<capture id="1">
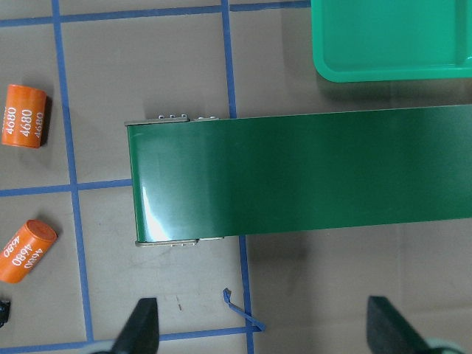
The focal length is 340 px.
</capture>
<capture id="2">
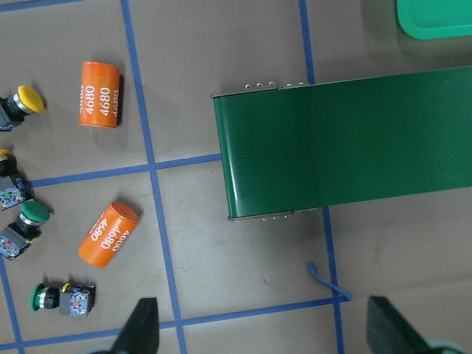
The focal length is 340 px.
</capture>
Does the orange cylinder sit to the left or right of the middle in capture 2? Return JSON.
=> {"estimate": "left"}
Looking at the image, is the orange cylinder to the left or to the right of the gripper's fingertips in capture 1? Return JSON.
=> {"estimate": "left"}
